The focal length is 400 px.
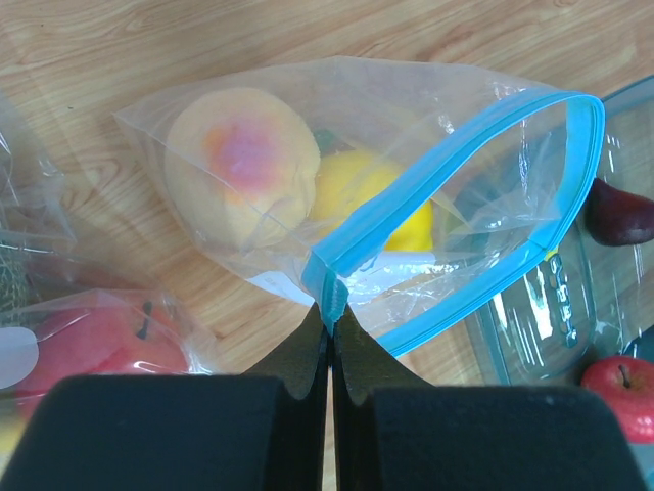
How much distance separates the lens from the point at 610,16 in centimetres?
32.4

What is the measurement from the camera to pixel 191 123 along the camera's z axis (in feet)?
0.718

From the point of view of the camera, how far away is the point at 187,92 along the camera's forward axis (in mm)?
226

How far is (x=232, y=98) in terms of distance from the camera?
227mm

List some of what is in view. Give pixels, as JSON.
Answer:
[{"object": "lemon", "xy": [353, 189]}]

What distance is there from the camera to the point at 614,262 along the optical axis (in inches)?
15.56

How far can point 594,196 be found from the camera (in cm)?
34.6

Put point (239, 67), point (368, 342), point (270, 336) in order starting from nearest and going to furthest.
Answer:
point (368, 342) < point (239, 67) < point (270, 336)

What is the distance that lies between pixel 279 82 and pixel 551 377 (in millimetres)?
379

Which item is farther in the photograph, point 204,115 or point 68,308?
point 204,115

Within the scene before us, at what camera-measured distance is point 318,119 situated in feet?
0.812

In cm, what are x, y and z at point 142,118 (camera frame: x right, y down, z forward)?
(-10.6, -7.2, 21.9)

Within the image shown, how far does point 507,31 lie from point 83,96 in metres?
0.288

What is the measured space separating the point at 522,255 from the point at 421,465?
188 millimetres

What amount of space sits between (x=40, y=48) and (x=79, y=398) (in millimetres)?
244

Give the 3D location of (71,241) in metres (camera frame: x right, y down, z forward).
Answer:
(-0.131, -0.003, 0.197)

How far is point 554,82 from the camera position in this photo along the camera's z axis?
319mm

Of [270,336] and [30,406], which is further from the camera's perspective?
[270,336]
